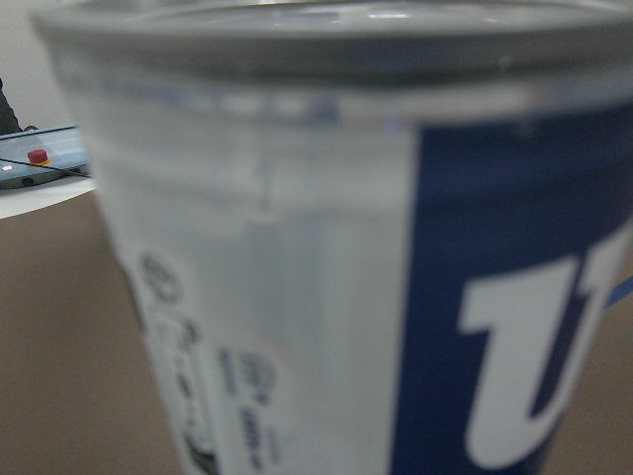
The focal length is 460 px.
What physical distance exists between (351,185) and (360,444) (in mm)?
98

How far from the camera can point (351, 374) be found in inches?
6.92

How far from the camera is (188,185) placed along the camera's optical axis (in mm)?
195

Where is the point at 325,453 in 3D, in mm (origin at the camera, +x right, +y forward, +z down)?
(4, 177, 83)

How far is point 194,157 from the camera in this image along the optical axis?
195 millimetres

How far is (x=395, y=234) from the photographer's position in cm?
16.4

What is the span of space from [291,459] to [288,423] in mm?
15

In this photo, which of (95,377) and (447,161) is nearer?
(447,161)

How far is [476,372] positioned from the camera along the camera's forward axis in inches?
6.87

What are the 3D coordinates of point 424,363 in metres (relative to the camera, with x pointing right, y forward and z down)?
(0.039, 0.164, 0.044)

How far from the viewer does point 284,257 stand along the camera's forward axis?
0.579ft

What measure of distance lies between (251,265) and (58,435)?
0.487ft

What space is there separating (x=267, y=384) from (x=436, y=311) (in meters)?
0.07

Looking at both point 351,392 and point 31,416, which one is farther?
point 31,416

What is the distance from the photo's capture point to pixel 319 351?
0.595 ft

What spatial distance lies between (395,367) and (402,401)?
1.3cm

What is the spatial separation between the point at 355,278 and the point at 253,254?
42 mm

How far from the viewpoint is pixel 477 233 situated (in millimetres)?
171

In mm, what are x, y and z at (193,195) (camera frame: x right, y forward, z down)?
(-52, 193, -19)

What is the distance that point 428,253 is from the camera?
161 mm
